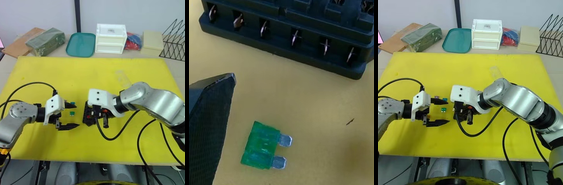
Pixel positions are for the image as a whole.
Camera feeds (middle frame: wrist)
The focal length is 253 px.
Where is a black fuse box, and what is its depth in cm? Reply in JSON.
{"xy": [292, 18], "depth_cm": 12.7}
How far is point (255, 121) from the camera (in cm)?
11.2
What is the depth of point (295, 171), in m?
0.11
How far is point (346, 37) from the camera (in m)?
0.12
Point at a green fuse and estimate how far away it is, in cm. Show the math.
Position in the image: (261, 145)
Edge pixels: (261, 169), (274, 128)
Apparent size = √((274 − 261)² + (169 − 128)²) = 43 px
True size ≈ 1.7 cm
Distance from the camera = focal length × true size ÷ apparent size = 253 × 1.7 ÷ 43 = 10.0 cm
